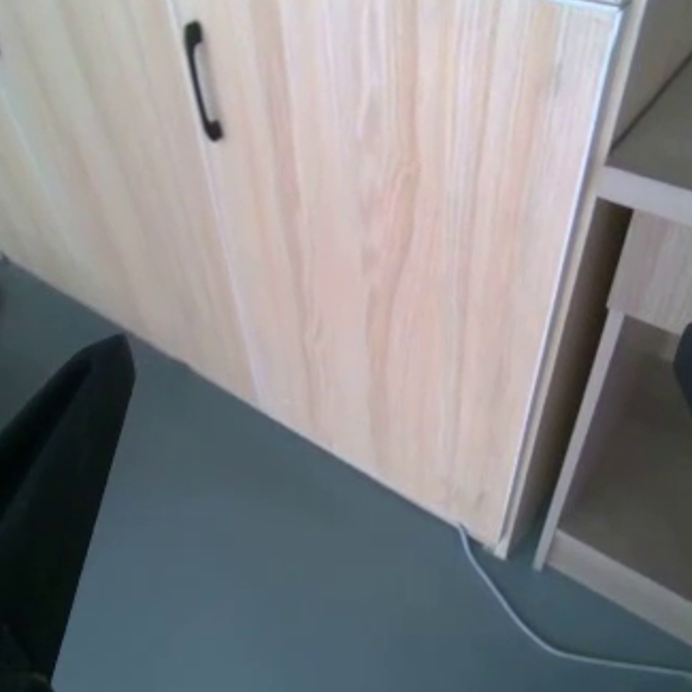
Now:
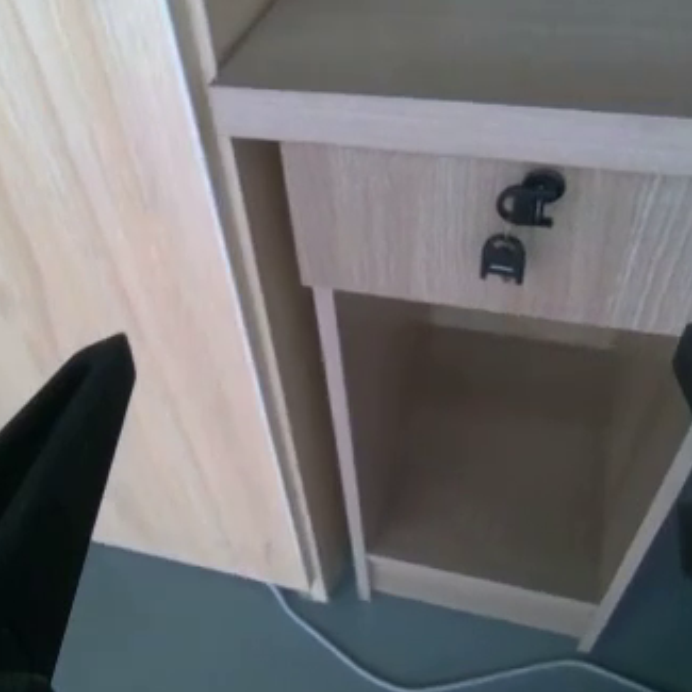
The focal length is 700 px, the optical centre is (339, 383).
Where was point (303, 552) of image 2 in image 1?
[508, 509]
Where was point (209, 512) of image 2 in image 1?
[445, 456]
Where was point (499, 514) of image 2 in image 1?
[678, 533]
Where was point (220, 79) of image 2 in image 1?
[610, 161]
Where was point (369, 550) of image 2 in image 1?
[559, 525]
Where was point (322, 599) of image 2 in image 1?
[501, 556]
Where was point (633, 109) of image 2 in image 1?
out of view
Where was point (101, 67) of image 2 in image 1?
[530, 135]
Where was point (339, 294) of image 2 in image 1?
[627, 319]
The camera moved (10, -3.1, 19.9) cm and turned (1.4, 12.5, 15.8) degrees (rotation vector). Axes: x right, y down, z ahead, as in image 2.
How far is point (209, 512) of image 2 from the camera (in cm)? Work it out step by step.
Match in image 1: (445, 456)
Lens distortion: small
With the camera's turn undone = (445, 456) rotated by (-1.4, -12.5, -15.8) degrees = (311, 462)
Parallax in x = 311 - 209 = 102 px
Pixels from centre = 311 - 339 = -28 px
Depth = (focal length · move right - pixels from centre · move ahead) / parallax = (700 · 10 - (-28) · 19.9) / 102 = (7000 - (-557.2)) / 102 = 7557.2 / 102 = 74.1 cm
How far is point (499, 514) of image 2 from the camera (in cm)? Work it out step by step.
Match in image 1: (678, 533)
Lens distortion: small
With the camera's turn undone = (678, 533) rotated by (-1.4, -12.5, -15.8) degrees = (535, 467)
Parallax in y = 467 - 514 = -47 px
Pixels from centre = 467 - 383 = 84 px
Depth = (focal length · move down - pixels from centre · move ahead) / parallax = (700 · (-3.1) - 84 · 19.9) / (-47) = (-2170 - 1671.6) / (-47) = -3841.6 / (-47) = 81.7 cm
